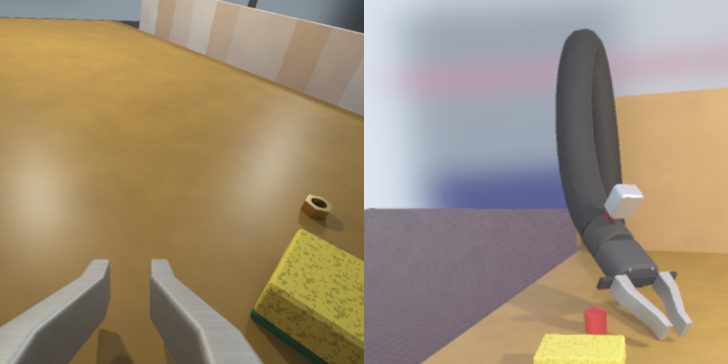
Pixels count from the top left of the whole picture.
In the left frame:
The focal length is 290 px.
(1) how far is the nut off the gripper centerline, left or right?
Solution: I'd say 142 millimeters to the right.
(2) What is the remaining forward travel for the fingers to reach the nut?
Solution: Looks like 88 millimeters.
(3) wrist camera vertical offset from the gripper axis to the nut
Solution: Estimate: 14 millimeters up.
